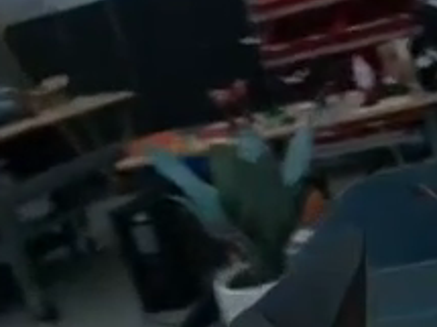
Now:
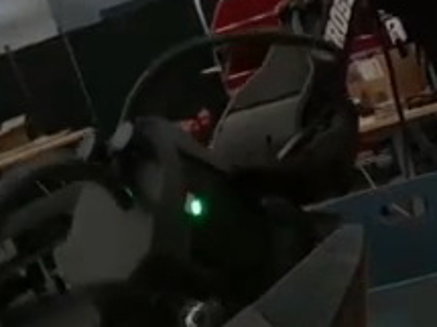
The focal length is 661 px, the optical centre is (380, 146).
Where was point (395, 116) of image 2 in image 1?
[430, 97]
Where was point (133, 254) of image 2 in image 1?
moved
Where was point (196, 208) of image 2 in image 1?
moved
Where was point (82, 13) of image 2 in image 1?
out of view
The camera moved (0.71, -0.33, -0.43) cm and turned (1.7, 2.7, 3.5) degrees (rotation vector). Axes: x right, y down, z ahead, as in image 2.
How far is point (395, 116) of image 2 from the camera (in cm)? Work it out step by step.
In image 1: (430, 97)
Lens distortion: small
With the camera's turn undone = (430, 97) rotated by (-1.7, -2.7, -3.5) degrees = (396, 115)
Shift in x = 396 - 395 = 1 px, too small to triangulate
Estimated depth ~ 297.8 cm
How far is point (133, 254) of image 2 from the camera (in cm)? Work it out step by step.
In image 1: it moved, so can't triangulate
Estimated depth ~ 28.3 cm
